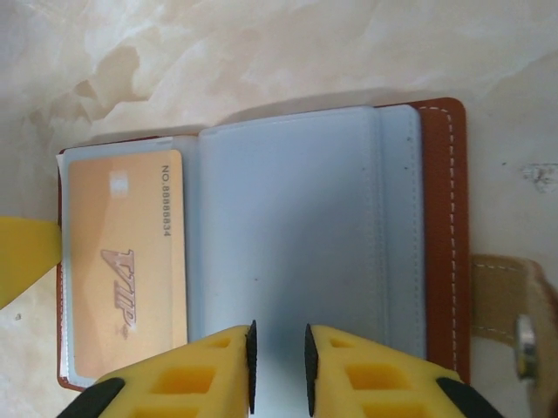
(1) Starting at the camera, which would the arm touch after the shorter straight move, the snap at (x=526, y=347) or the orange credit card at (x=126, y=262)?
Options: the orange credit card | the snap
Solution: the snap
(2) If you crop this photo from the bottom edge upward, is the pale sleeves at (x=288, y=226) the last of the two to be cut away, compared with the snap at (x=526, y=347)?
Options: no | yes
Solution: yes
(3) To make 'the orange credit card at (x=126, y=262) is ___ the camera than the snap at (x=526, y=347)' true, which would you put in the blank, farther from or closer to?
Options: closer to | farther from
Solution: farther from
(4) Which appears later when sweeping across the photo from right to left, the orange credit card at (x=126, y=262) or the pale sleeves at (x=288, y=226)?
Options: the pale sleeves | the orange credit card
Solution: the orange credit card
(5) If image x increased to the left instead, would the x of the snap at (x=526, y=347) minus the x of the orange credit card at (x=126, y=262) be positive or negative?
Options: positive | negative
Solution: negative
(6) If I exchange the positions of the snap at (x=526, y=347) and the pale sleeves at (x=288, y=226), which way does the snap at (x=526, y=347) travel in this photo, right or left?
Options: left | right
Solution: left
